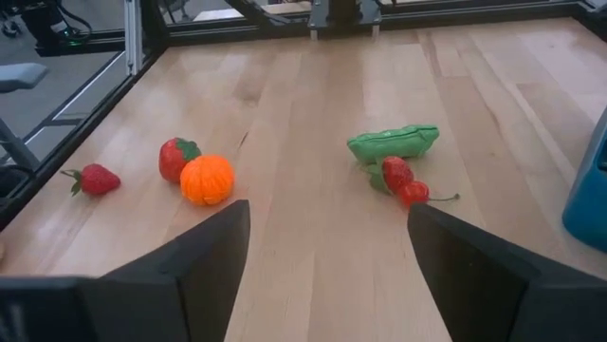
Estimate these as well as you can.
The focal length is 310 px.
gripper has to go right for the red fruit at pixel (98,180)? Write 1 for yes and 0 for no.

0

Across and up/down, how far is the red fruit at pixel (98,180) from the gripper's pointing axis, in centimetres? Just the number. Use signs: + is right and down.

[-23.2, 7.1]

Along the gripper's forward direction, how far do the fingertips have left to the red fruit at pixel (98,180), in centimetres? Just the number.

20.8

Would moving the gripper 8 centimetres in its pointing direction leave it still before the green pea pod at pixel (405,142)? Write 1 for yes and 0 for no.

1

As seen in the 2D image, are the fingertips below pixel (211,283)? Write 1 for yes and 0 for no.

0

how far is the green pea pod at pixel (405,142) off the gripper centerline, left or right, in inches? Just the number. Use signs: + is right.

3.6

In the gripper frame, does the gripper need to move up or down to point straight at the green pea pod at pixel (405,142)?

down

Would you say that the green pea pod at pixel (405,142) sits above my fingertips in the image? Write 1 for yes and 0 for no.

1

